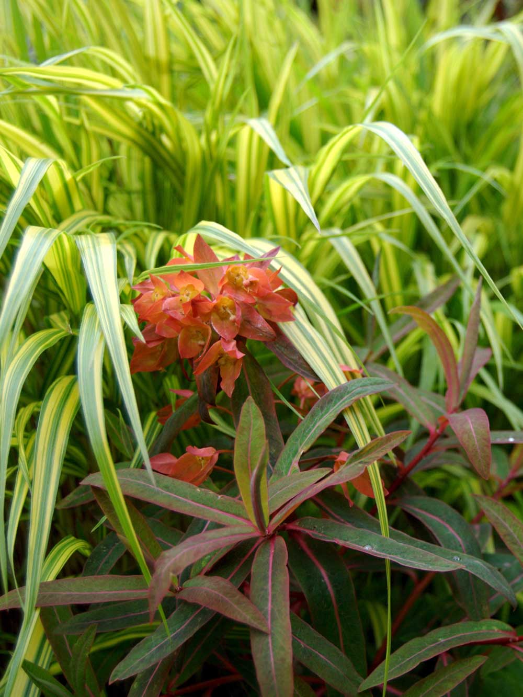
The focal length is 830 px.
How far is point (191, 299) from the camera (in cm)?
38.1
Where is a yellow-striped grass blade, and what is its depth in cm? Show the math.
Location: (97, 422)
Endpoints: (87, 305), (147, 581)
Size in the image = sqrt((147 - 87)**2 + (581 - 305)**2) = 282 px
True size ~ 12.0 cm
Depth = focal length * true size / size in the image = 830 * 12.0 / 282 = 35.3 cm
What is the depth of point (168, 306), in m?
0.379
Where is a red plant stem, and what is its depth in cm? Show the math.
Location: (415, 460)
Endpoints: (371, 514), (447, 420)
Size in the image = sqrt((447 - 371)**2 + (514 - 420)**2) = 121 px
True size ~ 6.5 cm
Depth = focal length * true size / size in the image = 830 * 6.5 / 121 = 44.6 cm
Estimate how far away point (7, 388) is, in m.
0.378
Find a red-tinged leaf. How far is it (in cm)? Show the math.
Location: (373, 544)
Endpoints: (288, 523), (462, 568)
Size in the image = sqrt((462 - 288)**2 + (568 - 523)**2) = 180 px
True size ~ 7.8 cm
Depth = focal length * true size / size in the image = 830 * 7.8 / 180 = 36.0 cm
